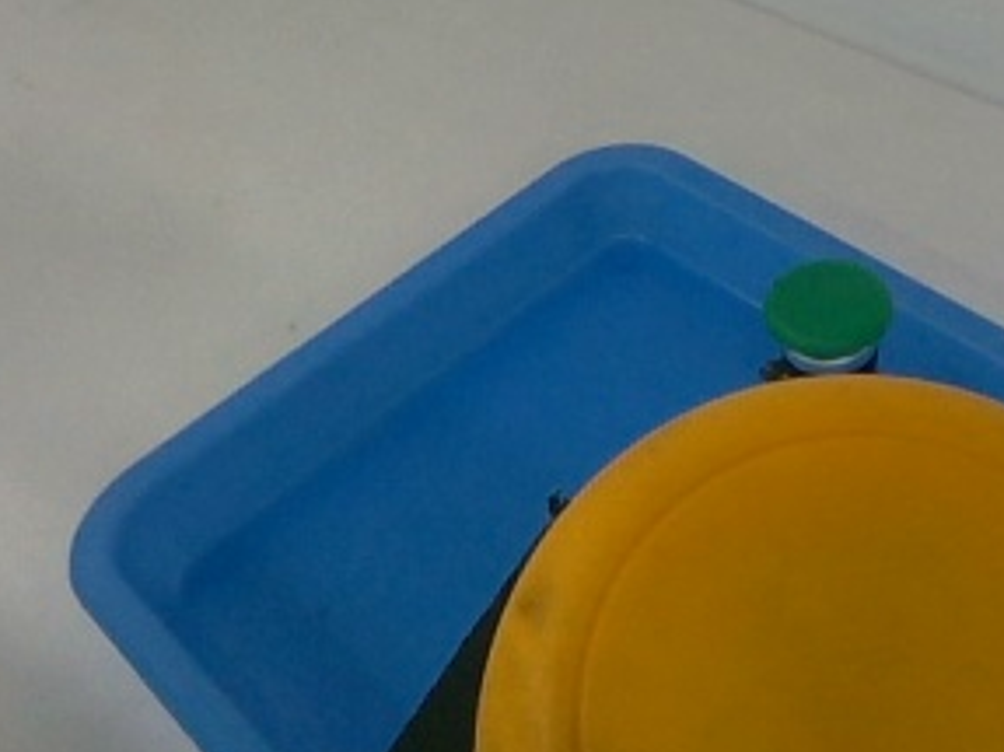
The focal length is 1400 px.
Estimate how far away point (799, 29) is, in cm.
65.3
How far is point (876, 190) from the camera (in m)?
0.56
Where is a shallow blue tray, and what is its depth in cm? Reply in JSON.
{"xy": [285, 564], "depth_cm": 45.1}
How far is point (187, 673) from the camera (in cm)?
39.4
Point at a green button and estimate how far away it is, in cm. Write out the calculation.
Pixel: (830, 313)
Endpoints: (764, 311), (890, 311)
Size in the image = 890 - 764 = 126 px
Actual size ≈ 3.6 cm
Distance from the camera = focal length · actual size / size in the image = 1400 · 3.6 / 126 = 40.0 cm
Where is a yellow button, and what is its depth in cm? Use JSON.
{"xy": [876, 743], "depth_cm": 6.6}
